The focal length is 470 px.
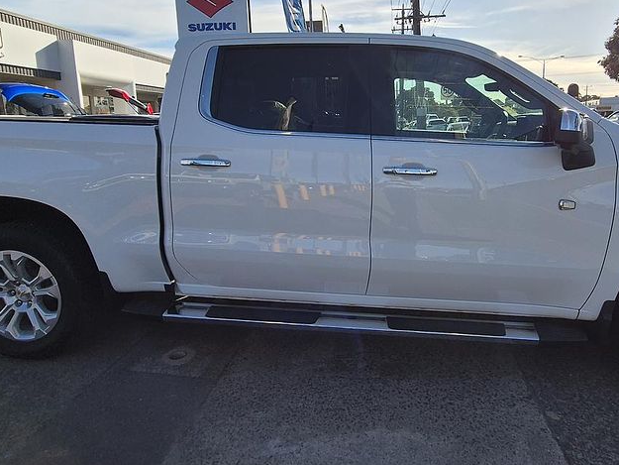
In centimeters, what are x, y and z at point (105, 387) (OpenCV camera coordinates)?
(-122, 92, 307)

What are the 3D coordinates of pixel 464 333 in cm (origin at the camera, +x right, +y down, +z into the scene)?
(89, 56, 266)

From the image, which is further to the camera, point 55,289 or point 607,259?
point 55,289

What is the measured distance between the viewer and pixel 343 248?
283 centimetres

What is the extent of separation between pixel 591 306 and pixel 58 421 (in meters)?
3.06

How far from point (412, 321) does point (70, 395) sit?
2073 millimetres

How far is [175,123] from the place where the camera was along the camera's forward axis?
2950 mm

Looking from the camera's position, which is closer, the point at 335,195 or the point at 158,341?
the point at 335,195

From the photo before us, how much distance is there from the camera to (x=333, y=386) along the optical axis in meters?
2.95

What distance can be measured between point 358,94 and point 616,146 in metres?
1.51

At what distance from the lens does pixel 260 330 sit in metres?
3.74

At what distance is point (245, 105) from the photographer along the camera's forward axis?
2.94m

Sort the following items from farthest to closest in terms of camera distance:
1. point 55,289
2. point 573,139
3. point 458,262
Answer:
1. point 55,289
2. point 458,262
3. point 573,139

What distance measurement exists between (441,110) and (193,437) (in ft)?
7.48

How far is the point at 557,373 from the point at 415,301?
3.44 feet

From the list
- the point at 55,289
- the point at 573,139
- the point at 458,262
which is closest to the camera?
the point at 573,139

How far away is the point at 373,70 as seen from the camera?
9.24ft

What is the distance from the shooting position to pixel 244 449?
2.48 metres

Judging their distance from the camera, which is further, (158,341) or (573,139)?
(158,341)

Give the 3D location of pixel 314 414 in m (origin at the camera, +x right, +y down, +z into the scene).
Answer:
(0.04, 0.99, 2.70)

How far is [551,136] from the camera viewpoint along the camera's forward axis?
8.32 ft

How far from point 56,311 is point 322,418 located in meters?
1.93

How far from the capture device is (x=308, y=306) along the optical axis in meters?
3.06
